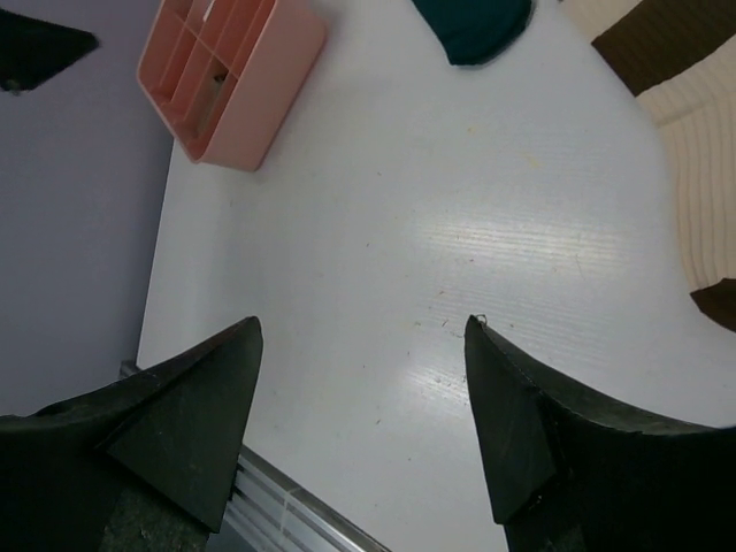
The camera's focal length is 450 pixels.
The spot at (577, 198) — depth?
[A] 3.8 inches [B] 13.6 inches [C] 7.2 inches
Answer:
B
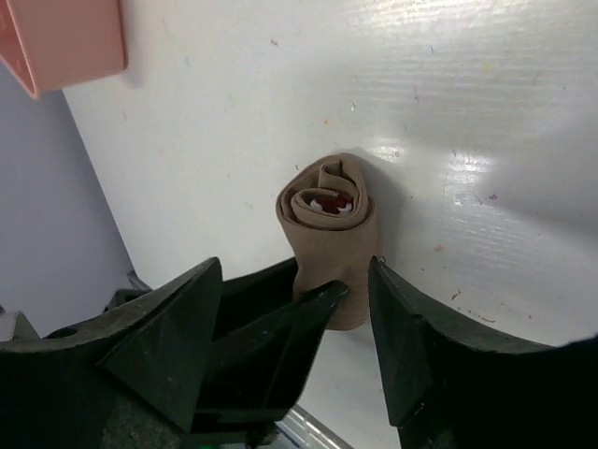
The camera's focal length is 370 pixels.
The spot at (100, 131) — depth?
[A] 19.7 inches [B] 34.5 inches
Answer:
A
